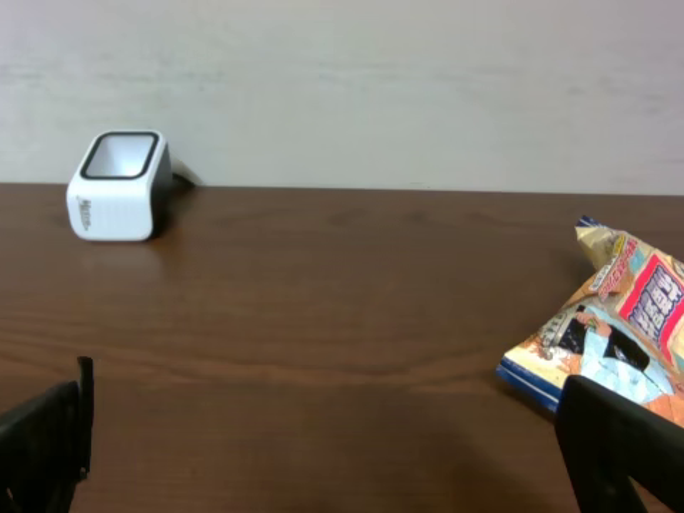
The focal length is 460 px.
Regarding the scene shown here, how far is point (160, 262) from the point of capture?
1.464 ft

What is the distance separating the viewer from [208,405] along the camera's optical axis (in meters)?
0.304

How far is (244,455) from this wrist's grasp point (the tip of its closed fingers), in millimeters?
205

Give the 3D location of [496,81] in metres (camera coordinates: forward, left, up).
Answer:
(0.506, -0.166, 0.188)

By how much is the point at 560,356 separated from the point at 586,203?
0.349m

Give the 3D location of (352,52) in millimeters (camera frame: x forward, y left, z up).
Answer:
(497, -11, 220)

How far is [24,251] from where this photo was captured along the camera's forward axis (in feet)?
1.506

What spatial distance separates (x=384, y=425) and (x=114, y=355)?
0.674 ft

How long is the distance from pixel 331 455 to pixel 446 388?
9.5 cm

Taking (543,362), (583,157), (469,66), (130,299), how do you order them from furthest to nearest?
(583,157) > (469,66) > (130,299) > (543,362)

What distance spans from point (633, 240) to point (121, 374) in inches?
15.46

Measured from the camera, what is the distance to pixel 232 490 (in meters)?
0.255

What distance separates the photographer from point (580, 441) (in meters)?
0.090

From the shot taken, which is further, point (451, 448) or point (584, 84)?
point (584, 84)

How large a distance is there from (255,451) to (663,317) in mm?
303

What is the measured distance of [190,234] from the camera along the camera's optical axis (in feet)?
1.628

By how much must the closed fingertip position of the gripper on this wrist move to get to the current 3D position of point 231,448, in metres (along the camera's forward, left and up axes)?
(0.182, 0.062, -0.082)

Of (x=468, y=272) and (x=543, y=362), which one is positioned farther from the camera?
(x=468, y=272)

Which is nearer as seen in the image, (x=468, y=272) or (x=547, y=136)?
(x=468, y=272)

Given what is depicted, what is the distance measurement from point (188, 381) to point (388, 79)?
14.75 inches

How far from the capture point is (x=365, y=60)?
1.642 feet

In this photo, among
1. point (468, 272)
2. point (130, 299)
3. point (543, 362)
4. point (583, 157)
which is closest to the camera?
point (543, 362)

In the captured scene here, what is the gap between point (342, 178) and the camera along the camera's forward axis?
57.0 cm

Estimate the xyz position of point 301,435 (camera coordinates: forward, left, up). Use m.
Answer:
(0.287, 0.026, -0.111)

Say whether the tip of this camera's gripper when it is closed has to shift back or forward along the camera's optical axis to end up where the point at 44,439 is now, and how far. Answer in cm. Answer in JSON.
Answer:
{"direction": "back", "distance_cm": 1.8}

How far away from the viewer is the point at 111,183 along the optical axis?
0.443 m

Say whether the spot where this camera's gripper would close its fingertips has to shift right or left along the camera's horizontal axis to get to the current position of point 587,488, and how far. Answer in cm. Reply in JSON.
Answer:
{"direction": "right", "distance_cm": 5.1}
